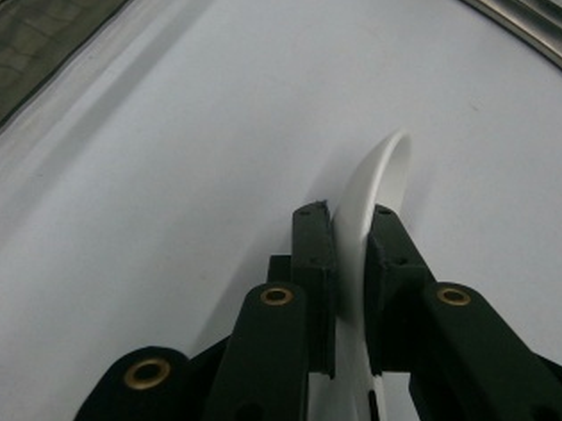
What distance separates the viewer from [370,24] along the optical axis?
17.0 centimetres

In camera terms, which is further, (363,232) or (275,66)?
(275,66)

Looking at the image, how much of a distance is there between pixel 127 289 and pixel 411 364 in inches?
3.40

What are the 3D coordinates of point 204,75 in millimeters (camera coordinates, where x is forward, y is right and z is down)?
(156, -30, -54)

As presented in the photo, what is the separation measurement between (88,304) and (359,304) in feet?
0.270

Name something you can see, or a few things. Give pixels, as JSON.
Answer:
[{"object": "white spoon", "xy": [380, 179]}]

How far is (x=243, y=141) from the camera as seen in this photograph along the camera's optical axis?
0.143 m

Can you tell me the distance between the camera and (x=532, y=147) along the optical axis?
143 millimetres

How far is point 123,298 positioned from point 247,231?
0.139ft

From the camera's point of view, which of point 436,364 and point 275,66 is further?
point 275,66

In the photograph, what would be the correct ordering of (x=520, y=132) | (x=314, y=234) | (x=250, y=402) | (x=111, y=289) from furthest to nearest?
(x=520, y=132) > (x=111, y=289) > (x=314, y=234) > (x=250, y=402)

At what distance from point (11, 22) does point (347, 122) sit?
4.59 inches

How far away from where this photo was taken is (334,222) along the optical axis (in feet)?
0.322

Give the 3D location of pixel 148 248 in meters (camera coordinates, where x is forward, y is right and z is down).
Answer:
(0.126, -0.042, 0.012)

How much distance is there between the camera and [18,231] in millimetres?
129

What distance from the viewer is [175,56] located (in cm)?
16.0

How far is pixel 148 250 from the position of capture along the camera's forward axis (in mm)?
126

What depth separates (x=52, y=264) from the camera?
0.407 ft
